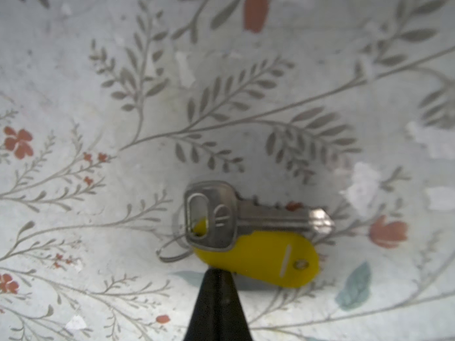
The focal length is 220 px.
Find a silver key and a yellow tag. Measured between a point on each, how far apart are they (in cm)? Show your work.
Silver key: pixel (234, 217), depth ≈ 8.2 cm
Yellow tag: pixel (271, 257), depth ≈ 8.4 cm
Difference across the image ≈ 2.1 cm
Depth difference = 8.4 - 8.2 = 0.2 cm
Distance = √(difference across the image² + depth difference²) = √(2.1² + 0.2²) = 2.1 cm
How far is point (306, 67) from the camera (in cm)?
6.4
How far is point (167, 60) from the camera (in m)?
0.070
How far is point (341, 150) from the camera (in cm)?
7.0
